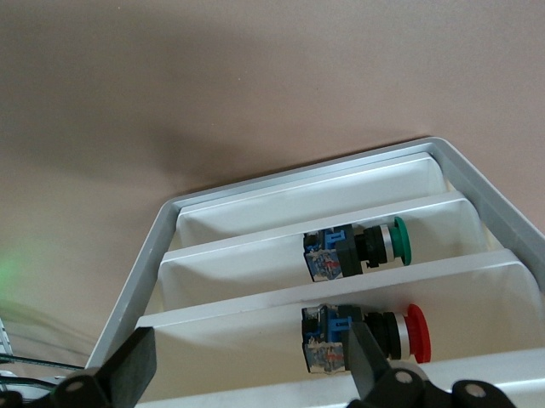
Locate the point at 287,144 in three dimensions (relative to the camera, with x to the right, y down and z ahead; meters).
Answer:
(0.012, -0.060, 0.315)

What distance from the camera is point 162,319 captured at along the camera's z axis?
0.732ft

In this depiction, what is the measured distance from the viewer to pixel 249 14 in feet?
0.83

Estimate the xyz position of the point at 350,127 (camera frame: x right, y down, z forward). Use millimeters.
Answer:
(70, -75, 304)

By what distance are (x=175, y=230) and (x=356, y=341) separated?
0.760 ft

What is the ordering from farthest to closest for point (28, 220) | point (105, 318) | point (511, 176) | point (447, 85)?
point (105, 318) → point (28, 220) → point (511, 176) → point (447, 85)

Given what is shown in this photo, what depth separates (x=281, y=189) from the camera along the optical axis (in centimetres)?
31.7

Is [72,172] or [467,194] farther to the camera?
[72,172]

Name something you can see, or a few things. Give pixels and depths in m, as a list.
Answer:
- green-capped button (358, 249): 0.242 m
- red-capped button (392, 334): 0.195 m

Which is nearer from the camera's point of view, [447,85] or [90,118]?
[447,85]

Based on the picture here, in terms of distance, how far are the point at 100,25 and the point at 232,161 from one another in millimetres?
153

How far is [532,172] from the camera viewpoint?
0.33 meters

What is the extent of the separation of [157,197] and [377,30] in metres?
0.26

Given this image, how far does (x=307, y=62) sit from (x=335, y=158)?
94mm

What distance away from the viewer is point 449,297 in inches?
8.01

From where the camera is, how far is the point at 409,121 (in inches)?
11.80

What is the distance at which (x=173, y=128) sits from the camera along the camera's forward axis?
30.7 cm

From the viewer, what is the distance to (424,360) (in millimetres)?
188
